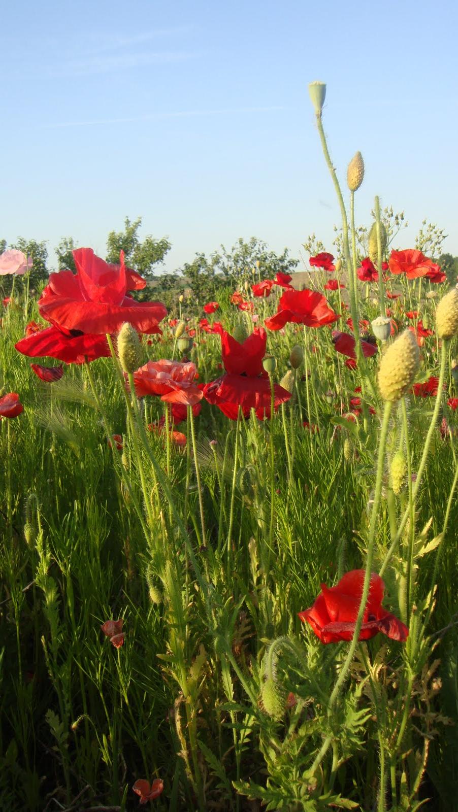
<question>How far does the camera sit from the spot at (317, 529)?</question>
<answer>0.51 metres</answer>
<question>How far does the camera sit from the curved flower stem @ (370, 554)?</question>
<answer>0.36 metres</answer>
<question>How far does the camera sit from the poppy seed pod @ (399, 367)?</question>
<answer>0.35 metres</answer>
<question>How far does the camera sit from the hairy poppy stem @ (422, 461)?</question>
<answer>0.43 metres</answer>
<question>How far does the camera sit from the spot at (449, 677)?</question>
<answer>0.46 metres</answer>
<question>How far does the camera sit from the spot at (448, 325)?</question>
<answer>0.42 metres</answer>
